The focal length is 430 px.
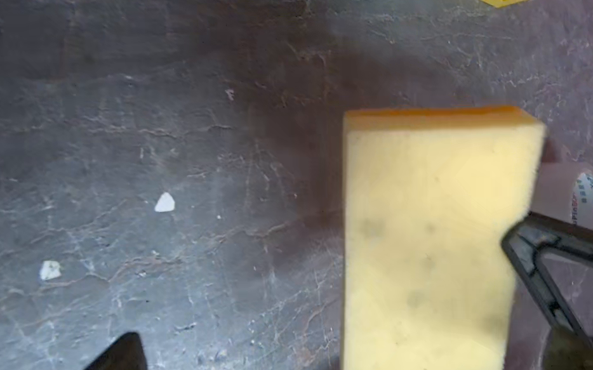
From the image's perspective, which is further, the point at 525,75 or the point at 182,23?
the point at 525,75

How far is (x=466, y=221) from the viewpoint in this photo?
0.160 metres

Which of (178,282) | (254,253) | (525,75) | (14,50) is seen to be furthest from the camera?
(525,75)

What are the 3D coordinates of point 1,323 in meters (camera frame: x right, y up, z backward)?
(-0.107, -0.045, -0.182)

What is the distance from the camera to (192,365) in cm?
22.6

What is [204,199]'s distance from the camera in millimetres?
223

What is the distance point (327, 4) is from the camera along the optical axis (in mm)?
260

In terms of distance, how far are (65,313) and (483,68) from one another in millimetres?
346

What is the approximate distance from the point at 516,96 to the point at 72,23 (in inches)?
15.11

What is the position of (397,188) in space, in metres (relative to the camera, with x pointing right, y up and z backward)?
(0.037, 0.000, -0.153)

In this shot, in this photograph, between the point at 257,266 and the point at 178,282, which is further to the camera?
the point at 257,266

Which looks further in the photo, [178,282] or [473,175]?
[178,282]

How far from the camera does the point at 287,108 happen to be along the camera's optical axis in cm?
24.7

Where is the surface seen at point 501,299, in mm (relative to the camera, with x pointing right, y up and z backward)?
(84, -43, -177)

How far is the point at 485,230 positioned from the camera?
0.531 feet

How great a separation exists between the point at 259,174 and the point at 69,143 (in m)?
0.090

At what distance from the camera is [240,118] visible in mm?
231

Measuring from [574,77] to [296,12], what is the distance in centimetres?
41.7

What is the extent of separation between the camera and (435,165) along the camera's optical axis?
0.149 metres

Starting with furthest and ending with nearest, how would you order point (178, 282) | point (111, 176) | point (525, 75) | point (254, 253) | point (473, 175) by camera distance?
point (525, 75), point (254, 253), point (178, 282), point (111, 176), point (473, 175)

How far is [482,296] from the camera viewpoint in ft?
0.576

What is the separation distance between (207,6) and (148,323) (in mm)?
143

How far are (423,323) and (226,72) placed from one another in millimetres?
146
